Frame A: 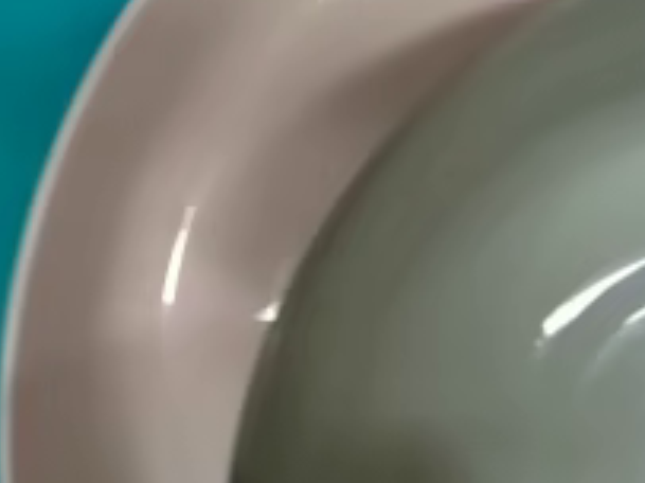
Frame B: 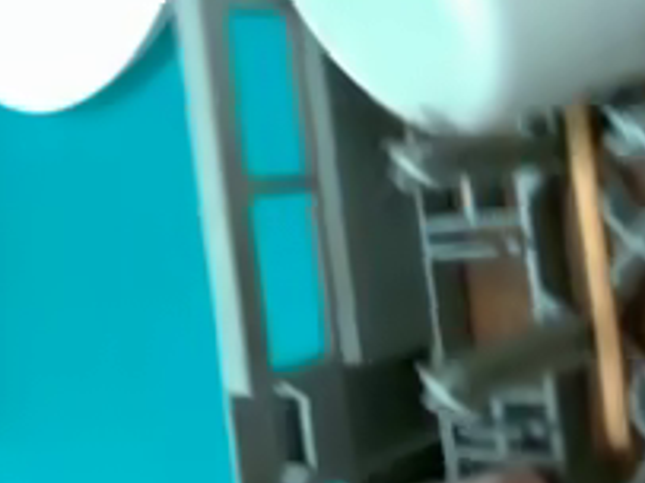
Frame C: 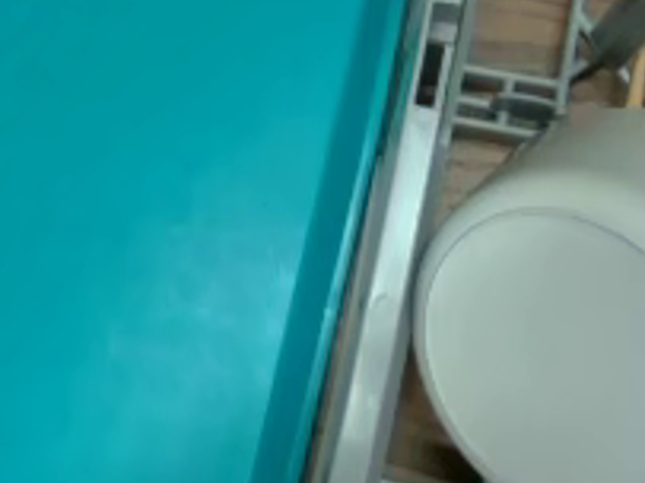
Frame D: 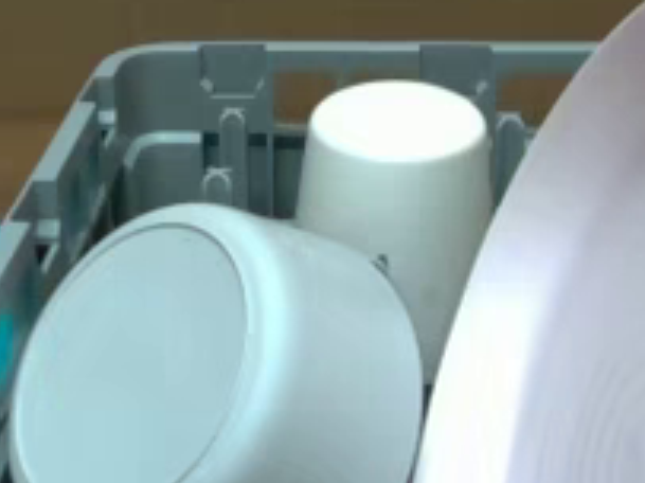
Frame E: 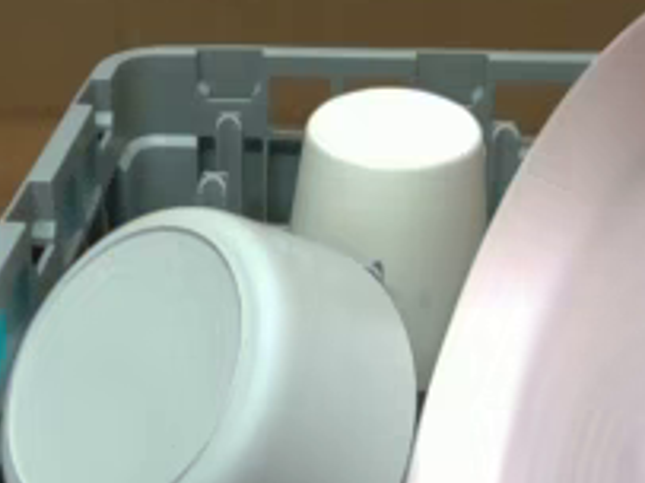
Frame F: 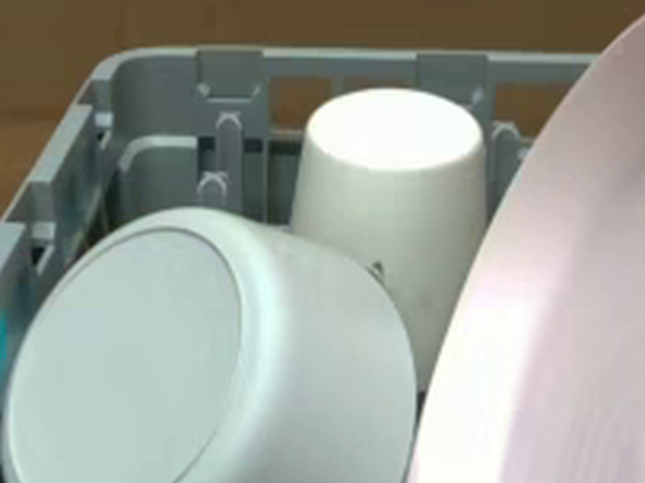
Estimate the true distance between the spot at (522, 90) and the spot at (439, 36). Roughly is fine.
15 cm
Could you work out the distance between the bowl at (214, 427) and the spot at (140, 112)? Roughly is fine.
25 cm
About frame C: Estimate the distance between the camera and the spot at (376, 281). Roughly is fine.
27 cm
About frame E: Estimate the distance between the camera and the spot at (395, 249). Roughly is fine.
33 cm
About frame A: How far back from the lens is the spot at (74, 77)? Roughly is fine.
15 cm
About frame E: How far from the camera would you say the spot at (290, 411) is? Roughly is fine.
24 cm
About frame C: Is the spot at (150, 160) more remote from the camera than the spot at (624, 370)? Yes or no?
Yes
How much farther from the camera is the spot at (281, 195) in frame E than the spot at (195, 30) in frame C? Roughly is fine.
9 cm
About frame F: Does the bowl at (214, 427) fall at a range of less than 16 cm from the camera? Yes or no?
No
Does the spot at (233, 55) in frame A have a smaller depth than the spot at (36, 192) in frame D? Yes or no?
Yes
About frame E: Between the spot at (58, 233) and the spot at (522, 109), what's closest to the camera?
The spot at (58, 233)
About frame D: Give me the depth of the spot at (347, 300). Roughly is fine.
26 cm
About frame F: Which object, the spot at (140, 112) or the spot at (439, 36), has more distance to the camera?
The spot at (439, 36)
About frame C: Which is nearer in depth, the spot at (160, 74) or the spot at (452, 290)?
The spot at (452, 290)
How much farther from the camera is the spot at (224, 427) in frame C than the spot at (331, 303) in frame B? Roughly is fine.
7 cm
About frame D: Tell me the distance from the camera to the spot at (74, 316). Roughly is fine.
28 cm
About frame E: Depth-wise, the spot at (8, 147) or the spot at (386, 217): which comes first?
The spot at (386, 217)
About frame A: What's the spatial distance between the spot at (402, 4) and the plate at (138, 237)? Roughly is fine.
4 cm
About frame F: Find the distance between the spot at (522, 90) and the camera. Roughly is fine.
46 cm
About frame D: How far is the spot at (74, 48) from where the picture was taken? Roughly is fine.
61 cm
